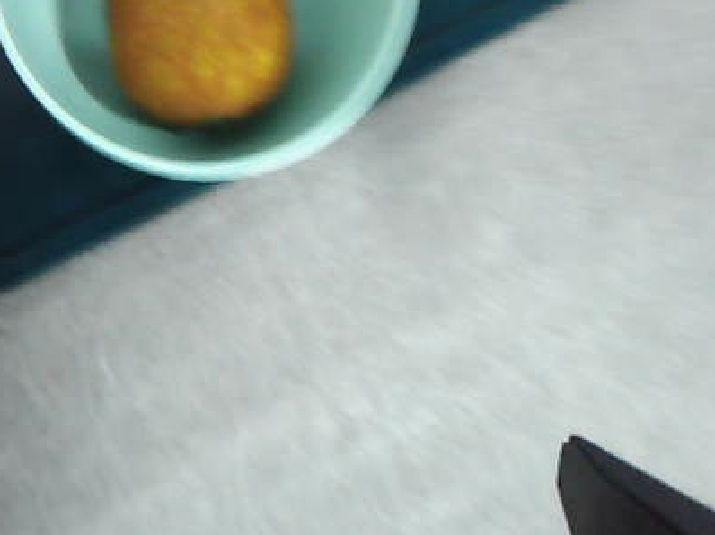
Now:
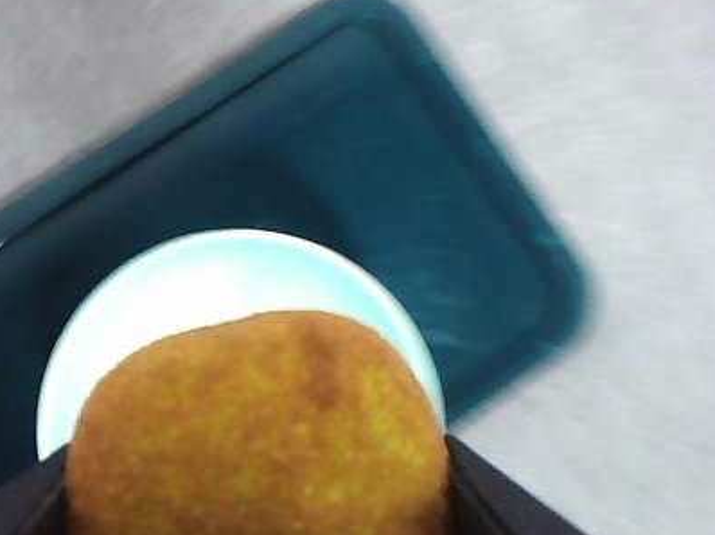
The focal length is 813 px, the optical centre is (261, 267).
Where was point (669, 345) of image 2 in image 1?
[677, 11]
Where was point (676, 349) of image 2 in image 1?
[684, 16]
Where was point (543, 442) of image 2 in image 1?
[531, 94]
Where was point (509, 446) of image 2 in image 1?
[495, 93]
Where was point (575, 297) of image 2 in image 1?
out of view
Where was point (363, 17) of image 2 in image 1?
out of view
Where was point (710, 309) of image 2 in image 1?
out of view
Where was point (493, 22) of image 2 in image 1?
out of view
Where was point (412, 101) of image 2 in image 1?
out of view
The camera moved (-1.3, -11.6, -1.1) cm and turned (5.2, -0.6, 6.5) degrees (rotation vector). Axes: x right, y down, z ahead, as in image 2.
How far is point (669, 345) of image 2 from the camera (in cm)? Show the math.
Same point in image 1: (677, 11)
Lens distortion: small
With the camera's turn undone = (677, 11) rotated by (-5.2, 0.6, -6.5) degrees = (650, 44)
Shift in y = 44 - 345 = -301 px
Pixels from centre = 44 - 267 = -223 px
Depth = (focal length * move down - pixels from centre * move ahead) / shift = (813 * (-11.6) - (-223) * (-1.1)) / (-301) = (-9430.8 - 245.3) / (-301) = -9676.1 / (-301) = 32.1 cm
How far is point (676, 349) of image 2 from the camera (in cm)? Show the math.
Same point in image 1: (684, 16)
Lens distortion: small
With the camera's turn undone = (684, 16) rotated by (-5.2, 0.6, -6.5) degrees = (657, 48)
Shift in y = 48 - 349 = -301 px
Pixels from centre = 48 - 267 = -219 px
Depth = (focal length * move down - pixels from centre * move ahead) / shift = (813 * (-11.6) - (-219) * (-1.1)) / (-301) = (-9430.8 - 240.9) / (-301) = -9671.7 / (-301) = 32.1 cm
